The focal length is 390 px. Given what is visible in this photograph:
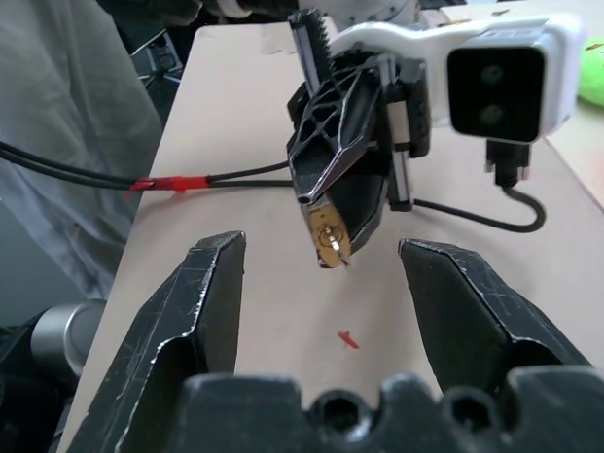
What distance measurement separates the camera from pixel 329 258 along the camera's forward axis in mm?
118

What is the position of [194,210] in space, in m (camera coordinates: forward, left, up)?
(0.329, 0.093, 0.014)

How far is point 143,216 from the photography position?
328 mm

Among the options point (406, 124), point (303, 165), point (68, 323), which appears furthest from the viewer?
point (68, 323)

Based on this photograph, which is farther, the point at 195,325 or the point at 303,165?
the point at 303,165

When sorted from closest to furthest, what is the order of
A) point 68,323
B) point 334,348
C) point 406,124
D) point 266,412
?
point 266,412
point 406,124
point 334,348
point 68,323

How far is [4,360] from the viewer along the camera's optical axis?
28.6 centimetres

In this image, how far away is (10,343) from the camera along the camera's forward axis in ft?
1.001

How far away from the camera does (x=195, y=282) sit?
0.070 metres

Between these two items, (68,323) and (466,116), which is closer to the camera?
(466,116)

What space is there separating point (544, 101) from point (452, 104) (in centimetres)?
3.5

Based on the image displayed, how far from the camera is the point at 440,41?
0.166 m

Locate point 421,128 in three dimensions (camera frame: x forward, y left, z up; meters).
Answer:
(0.160, -0.050, 0.041)

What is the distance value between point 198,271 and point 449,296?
5.0 cm

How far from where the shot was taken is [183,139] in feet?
1.324

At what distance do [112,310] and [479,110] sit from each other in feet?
0.891

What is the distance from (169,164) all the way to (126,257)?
10.9 centimetres

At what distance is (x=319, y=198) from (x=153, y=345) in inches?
2.63

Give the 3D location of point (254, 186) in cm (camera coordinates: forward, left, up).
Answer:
(34.5, 4.3, 3.6)

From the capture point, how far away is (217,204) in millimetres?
333

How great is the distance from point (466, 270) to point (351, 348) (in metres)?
0.174

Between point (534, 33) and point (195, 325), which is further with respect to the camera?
point (534, 33)

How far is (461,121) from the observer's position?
0.559 feet
